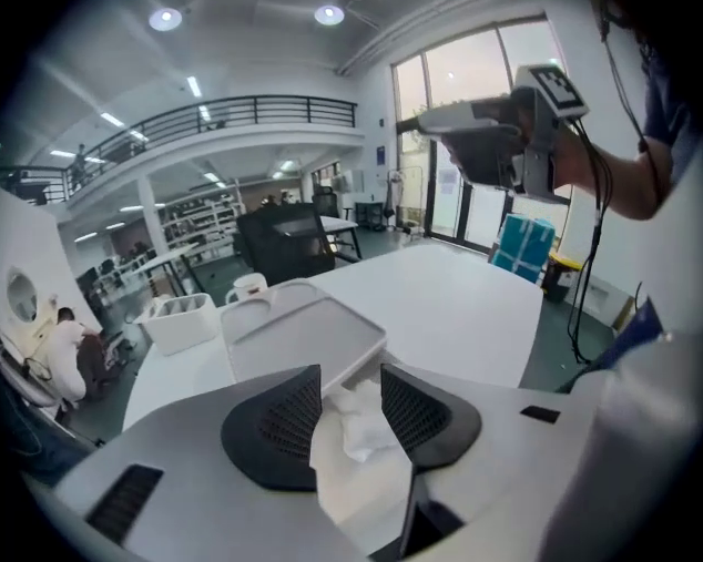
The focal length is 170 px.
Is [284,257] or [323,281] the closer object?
[323,281]

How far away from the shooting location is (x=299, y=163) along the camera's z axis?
4866 mm

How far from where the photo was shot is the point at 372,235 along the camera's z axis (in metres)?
4.00

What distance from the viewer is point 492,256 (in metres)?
1.65

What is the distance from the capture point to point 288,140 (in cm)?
299.2

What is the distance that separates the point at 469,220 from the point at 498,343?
3401mm

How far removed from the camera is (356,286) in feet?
1.61

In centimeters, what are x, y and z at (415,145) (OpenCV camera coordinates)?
(144.3, -306.1, 303.3)

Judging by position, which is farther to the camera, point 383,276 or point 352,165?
point 352,165

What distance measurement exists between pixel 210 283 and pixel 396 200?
4305 mm

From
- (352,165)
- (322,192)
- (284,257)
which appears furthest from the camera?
(352,165)

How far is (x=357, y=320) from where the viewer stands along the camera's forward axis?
252 mm

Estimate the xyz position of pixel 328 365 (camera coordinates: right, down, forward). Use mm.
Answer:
(-27, 101, 186)

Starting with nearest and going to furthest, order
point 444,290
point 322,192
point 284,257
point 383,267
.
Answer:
point 444,290 < point 383,267 < point 284,257 < point 322,192

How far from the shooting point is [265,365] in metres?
0.18

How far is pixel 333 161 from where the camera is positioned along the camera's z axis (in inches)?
197.49

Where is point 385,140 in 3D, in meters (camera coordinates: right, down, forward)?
(0.822, -3.407, 3.291)

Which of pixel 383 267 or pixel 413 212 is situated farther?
pixel 413 212

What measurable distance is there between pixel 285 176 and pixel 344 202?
7.586ft

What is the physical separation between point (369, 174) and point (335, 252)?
4.17 m

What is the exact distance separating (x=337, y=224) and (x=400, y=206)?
9.866 feet

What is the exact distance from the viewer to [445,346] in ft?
0.92

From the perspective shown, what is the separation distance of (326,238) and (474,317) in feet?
2.88
